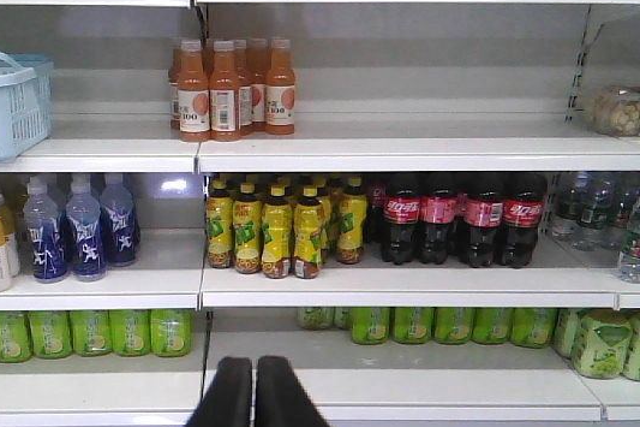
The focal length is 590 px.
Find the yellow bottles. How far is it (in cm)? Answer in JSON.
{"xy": [280, 229], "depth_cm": 127.5}
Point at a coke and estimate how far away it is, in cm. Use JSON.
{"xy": [482, 214], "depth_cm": 132.4}
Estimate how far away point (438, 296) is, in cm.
127.0
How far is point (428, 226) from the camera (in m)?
1.357
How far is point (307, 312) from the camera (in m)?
1.588
